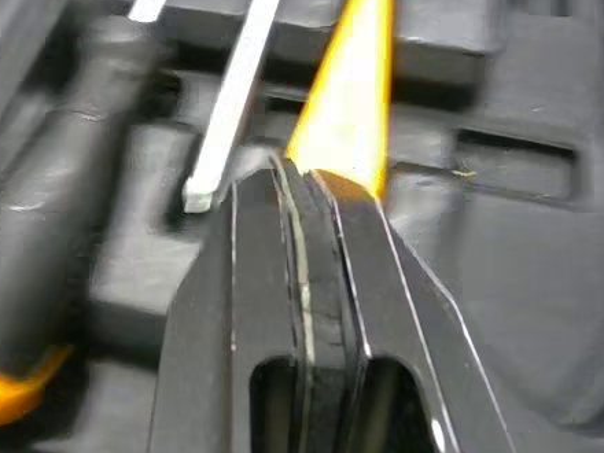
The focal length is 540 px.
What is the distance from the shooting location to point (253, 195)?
0.257 ft

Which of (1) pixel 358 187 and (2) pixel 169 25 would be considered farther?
(2) pixel 169 25

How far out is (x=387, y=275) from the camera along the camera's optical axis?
2.60 inches

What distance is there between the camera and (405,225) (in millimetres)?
103

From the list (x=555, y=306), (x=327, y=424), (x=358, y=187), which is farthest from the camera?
(x=555, y=306)

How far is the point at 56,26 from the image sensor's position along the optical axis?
11.6 cm

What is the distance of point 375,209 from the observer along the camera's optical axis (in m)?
0.075

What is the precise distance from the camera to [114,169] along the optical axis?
106 millimetres

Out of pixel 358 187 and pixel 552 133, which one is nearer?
pixel 358 187

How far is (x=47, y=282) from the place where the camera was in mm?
93

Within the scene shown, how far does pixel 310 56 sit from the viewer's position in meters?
0.122

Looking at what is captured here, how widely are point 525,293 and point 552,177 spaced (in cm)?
3.2

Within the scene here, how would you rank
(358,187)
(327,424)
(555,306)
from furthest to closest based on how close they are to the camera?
(555,306), (358,187), (327,424)

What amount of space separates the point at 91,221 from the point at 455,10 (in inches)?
3.54

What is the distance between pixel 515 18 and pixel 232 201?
10.0cm

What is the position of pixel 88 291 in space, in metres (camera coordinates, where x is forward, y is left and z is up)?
(0.098, 0.040, -0.012)

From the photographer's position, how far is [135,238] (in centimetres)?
10.2

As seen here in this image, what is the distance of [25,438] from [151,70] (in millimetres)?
77

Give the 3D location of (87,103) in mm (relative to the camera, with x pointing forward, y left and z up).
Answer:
(108, 45, 26)

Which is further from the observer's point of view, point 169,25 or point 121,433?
point 169,25

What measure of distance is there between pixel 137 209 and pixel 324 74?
4.7 centimetres

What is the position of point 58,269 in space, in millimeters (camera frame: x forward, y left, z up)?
(95, 44, -8)
